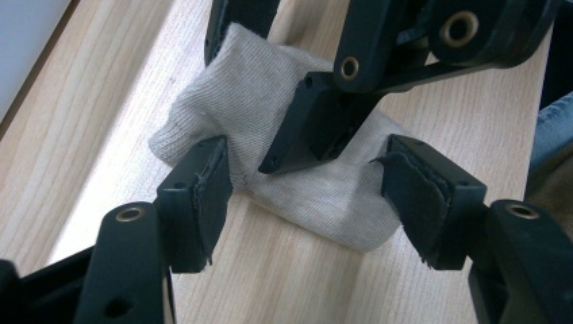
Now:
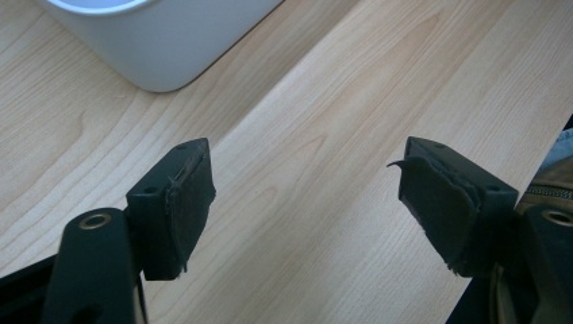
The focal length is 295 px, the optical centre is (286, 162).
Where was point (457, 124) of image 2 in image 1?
[342, 301]
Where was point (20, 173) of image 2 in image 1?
out of view
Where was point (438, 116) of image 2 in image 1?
[306, 299]
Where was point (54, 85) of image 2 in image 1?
out of view
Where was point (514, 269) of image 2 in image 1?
on the gripper
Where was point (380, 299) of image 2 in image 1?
out of view
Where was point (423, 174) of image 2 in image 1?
on the gripper
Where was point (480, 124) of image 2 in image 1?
[382, 282]
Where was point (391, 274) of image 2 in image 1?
out of view
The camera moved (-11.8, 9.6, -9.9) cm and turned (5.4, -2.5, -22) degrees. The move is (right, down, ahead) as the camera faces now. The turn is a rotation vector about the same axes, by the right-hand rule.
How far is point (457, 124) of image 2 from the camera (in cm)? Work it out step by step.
In image 1: (342, 301)
Lens distortion: small
With the camera's turn undone = (342, 301) rotated by (-5.4, 2.5, 22) degrees = (293, 351)
Disparity in y = 351 - 124 = 227 px
Pixels from centre = 351 - 162 = 189 px
Depth = (focal length · move down - pixels from centre · move ahead) / disparity = (295 · 9.6 - 189 · (-9.9)) / 227 = (2832 - (-1871.1)) / 227 = 4703.1 / 227 = 20.7 cm
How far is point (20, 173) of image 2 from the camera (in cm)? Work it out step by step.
In image 1: out of view, so can't triangulate
Depth ≈ 18.3 cm
